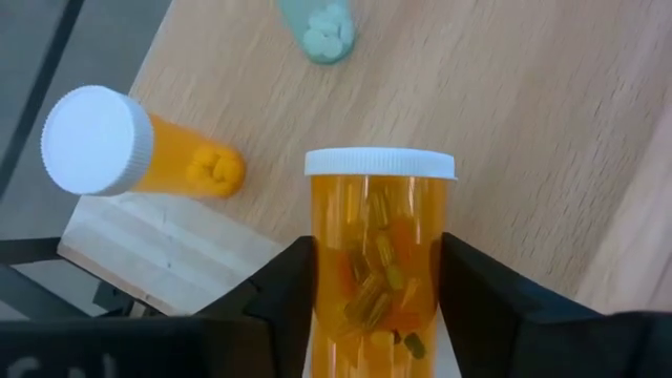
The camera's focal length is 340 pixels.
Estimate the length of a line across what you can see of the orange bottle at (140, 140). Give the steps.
Real span: about 4.9 cm
Edge pixels: (42, 140), (215, 141)
Span in pixels = sqrt((215 - 42)^2 + (141 - 140)^2) = 173 px
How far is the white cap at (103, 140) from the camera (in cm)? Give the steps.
Real span: about 2.7 cm
Edge pixels: (41, 140), (152, 140)
Span in pixels = 152 - 41 = 111 px
Distance = focal length * real span / span in pixels = 340 * 2.7 / 111 = 8.3 cm
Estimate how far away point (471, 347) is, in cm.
7.7
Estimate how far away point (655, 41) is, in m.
0.114
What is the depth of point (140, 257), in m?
0.142
